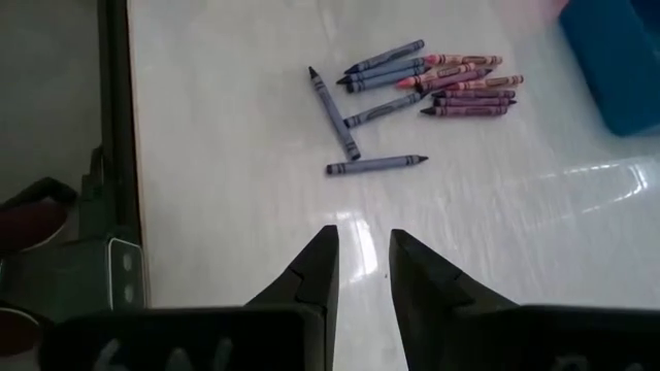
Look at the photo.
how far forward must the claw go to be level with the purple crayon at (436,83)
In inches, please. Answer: 9.4
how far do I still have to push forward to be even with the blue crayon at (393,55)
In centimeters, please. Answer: 24.9
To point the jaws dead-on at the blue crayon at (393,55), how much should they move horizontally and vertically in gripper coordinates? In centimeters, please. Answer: 4.7 right, 6.2 up
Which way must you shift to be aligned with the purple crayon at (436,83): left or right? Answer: right
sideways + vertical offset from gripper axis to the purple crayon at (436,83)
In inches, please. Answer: 3.5 right, 1.4 up
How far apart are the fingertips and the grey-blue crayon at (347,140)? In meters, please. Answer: 0.171
